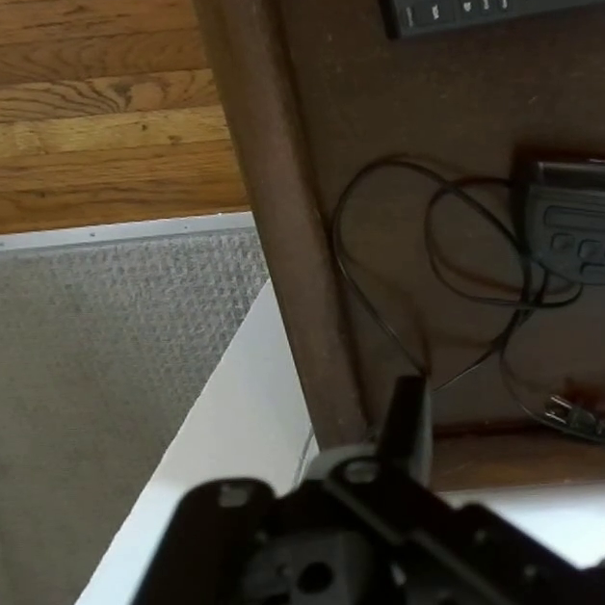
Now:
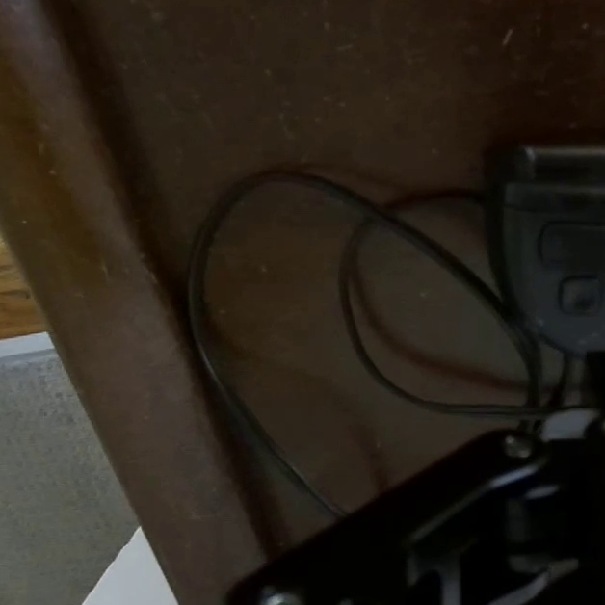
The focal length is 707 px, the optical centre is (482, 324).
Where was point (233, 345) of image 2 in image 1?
[352, 256]
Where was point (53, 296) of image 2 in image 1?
[269, 223]
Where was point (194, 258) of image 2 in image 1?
[338, 205]
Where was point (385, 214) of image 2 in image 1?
[455, 188]
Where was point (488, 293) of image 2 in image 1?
[511, 237]
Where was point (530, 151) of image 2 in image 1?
[540, 164]
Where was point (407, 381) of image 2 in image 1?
[452, 284]
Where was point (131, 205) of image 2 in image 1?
[308, 173]
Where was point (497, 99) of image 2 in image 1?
[523, 131]
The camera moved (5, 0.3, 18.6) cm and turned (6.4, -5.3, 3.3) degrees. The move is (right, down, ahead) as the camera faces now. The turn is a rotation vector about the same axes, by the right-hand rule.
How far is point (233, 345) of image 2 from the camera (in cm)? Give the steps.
Same point in image 1: (352, 256)
Lens distortion: small
With the camera's turn undone = (352, 256) rotated by (-6.4, 5.3, -3.3) degrees = (418, 341)
Shift in x = 418 - 233 = 185 px
Pixels from centre = 418 - 482 = -64 px
Depth = (focal length × move right - pixels from centre × move ahead) / shift = (707 × 5 - (-64) × 18.6) / 185 = (3535 - (-1190.4)) / 185 = 4725.4 / 185 = 25.5 cm
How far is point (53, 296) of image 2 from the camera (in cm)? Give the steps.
Same point in image 1: (269, 223)
Lens distortion: small
With the camera's turn undone = (269, 223) rotated by (-6.4, 5.3, -3.3) degrees = (337, 314)
Shift in x = 337 - 53 = 284 px
Pixels from centre = 337 - 482 = -145 px
Depth = (focal length × move right - pixels from centre × move ahead) / shift = (707 × 5 - (-145) × 18.6) / 284 = (3535 - (-2697)) / 284 = 6232 / 284 = 21.9 cm
